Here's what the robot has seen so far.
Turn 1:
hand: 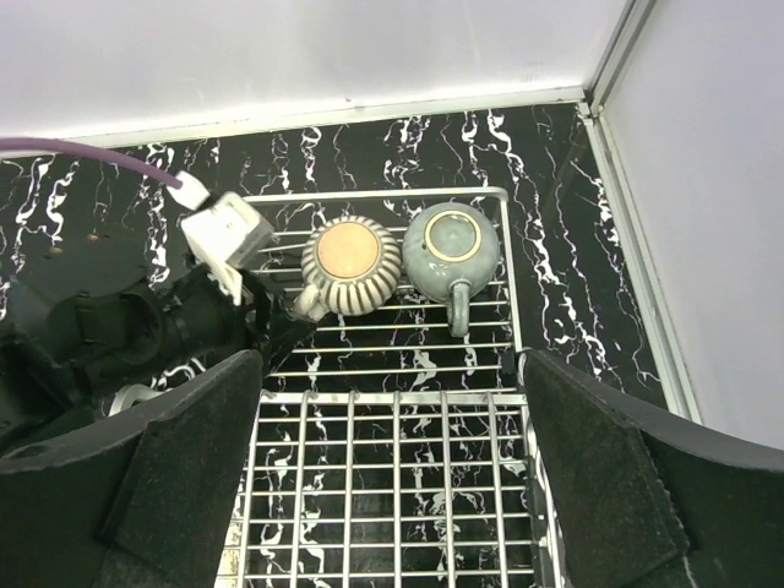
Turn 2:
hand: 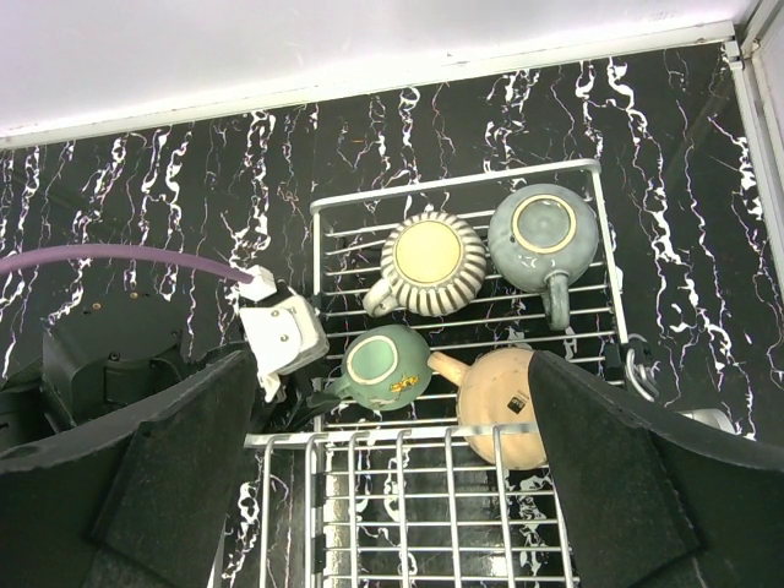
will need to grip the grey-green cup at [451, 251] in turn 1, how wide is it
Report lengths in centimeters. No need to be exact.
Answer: 9
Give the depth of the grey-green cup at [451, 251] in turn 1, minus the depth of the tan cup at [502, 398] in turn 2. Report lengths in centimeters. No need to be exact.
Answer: 7
